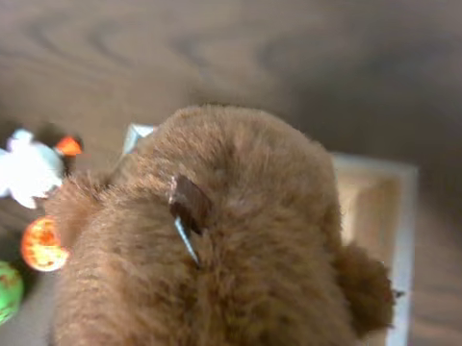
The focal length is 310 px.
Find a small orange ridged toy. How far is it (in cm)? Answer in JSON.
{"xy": [43, 254], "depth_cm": 30.1}
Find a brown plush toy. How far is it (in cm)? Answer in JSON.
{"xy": [153, 270], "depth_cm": 7.3}
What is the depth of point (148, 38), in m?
0.360
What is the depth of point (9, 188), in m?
0.323
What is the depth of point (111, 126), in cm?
34.6
